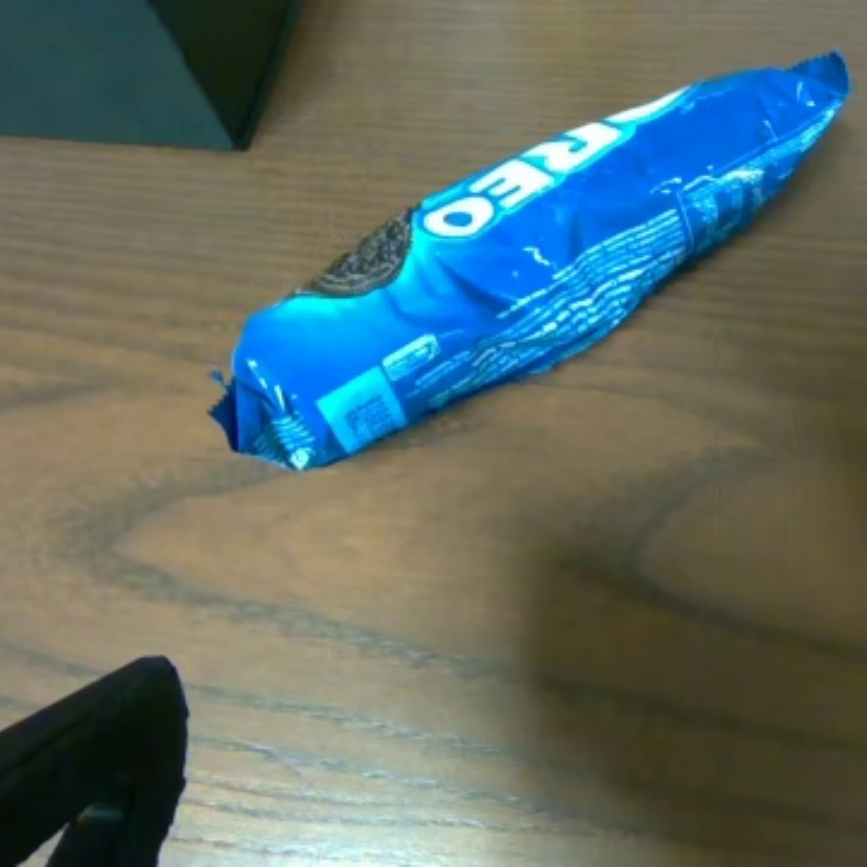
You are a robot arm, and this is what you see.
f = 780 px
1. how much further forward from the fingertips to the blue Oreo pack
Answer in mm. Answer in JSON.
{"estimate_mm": 124}
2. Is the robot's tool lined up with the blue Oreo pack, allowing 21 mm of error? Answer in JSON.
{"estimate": false}
